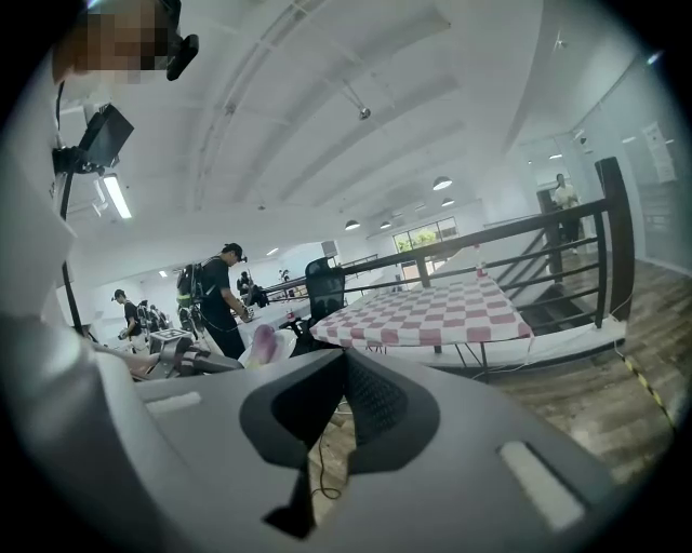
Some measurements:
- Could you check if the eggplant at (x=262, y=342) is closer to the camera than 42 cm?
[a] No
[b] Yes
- [b]
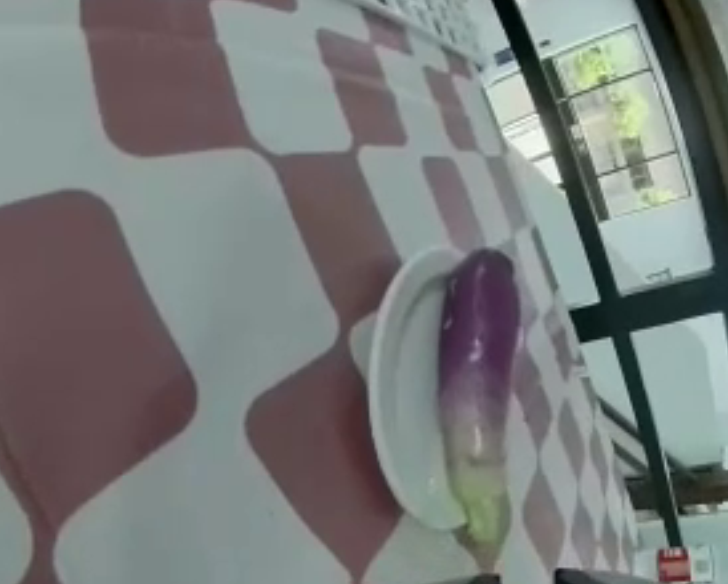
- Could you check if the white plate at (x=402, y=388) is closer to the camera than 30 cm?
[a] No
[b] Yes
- [b]
